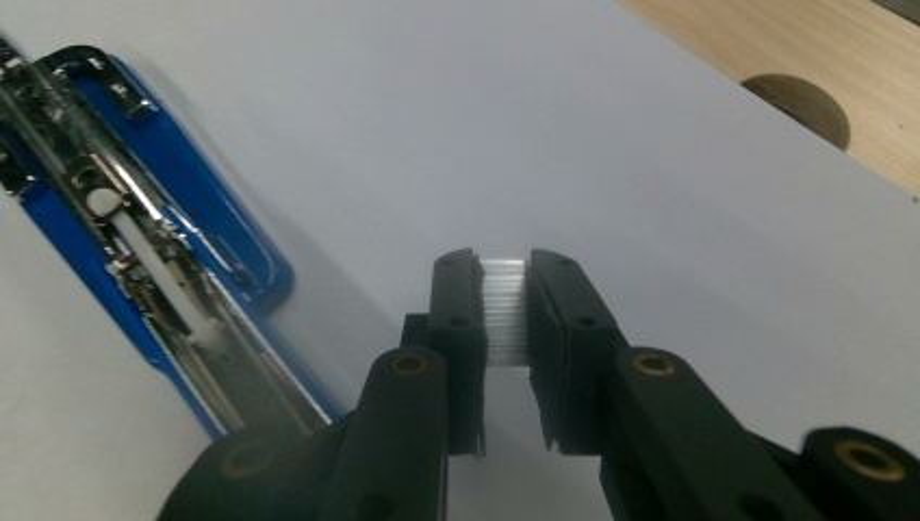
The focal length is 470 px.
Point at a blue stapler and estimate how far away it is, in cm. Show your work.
Pixel: (107, 174)
Endpoints: (94, 289), (219, 185)
Apparent size = √((219 - 94)² + (289 - 185)²) = 163 px
Real size ≈ 5.0 cm
Depth = focal length · real size / apparent size = 470 · 5.0 / 163 = 14.4 cm
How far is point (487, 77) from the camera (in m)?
0.181
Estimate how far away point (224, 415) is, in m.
0.109
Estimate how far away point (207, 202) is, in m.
0.155
